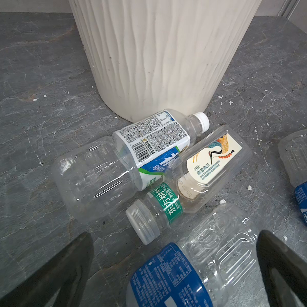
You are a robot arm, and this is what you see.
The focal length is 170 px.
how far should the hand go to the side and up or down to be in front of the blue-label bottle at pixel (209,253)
3.1 cm to the right / 5.8 cm down

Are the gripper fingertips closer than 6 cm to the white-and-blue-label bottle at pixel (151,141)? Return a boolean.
False

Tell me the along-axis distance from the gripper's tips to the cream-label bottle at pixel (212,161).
~10.6 cm

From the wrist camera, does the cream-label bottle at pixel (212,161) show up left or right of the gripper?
Right

